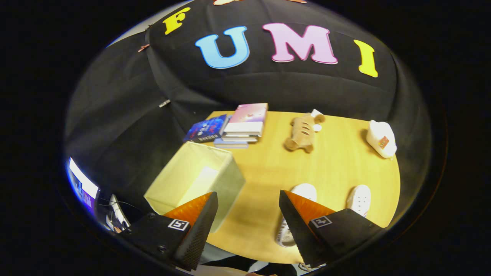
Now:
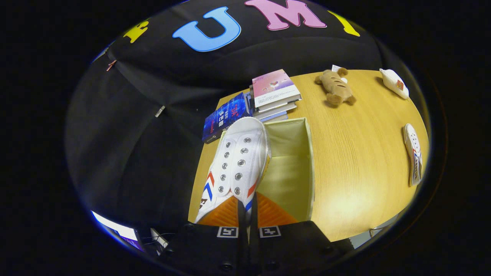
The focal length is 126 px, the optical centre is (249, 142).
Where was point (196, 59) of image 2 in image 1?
[206, 72]
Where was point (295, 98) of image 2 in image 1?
[255, 134]
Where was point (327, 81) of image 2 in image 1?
[296, 125]
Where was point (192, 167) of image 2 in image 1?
[170, 159]
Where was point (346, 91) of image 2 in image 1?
[306, 139]
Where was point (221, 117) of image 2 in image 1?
[202, 128]
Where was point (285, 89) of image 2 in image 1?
[251, 124]
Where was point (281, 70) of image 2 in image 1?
[265, 104]
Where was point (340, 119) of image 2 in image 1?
[287, 163]
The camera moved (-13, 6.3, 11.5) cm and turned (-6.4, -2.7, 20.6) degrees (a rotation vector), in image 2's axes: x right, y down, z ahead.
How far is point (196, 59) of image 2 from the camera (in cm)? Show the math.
Match in image 1: (206, 72)
Lens distortion: too large to triangulate
Estimated depth ≈ 51.6 cm
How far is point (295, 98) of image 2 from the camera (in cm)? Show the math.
Match in image 1: (255, 134)
Lens distortion: too large to triangulate
Estimated depth ≈ 36.9 cm
